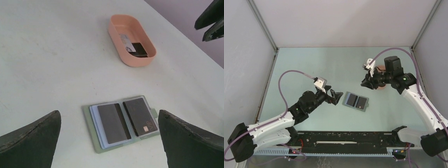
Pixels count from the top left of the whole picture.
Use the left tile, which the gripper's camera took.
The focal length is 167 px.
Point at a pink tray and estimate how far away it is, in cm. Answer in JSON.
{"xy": [137, 62], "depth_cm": 45.2}
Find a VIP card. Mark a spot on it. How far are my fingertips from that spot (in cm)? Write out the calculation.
Where the fingertips would meet: at (109, 113), depth: about 14.9 cm
VIP card: at (141, 117), depth: about 38.0 cm
Ahead = object depth - fingertip depth = 38.0 - 14.9 = 23.1 cm
Right of the fingertips: about 7.0 cm
Down from the fingertips: about 3.5 cm
Straight-line distance = sqrt(ahead^2 + right^2 + down^2) = sqrt(23.1^2 + 7.0^2 + 3.5^2) = 24.4 cm
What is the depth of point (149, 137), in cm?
37.1
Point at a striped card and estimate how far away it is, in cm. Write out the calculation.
Position in the image: (113, 123)
Edges: (108, 104), (119, 141)
Size in pixels = sqrt((119 - 108)^2 + (141 - 104)^2) = 39 px
True size: about 8.5 cm
Distance from the camera = focal length * true size / size in pixels = 167 * 8.5 / 39 = 36.4 cm
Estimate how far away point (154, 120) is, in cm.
38.6
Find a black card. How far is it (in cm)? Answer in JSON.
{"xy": [136, 49], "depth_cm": 51.5}
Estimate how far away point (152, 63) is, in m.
0.512
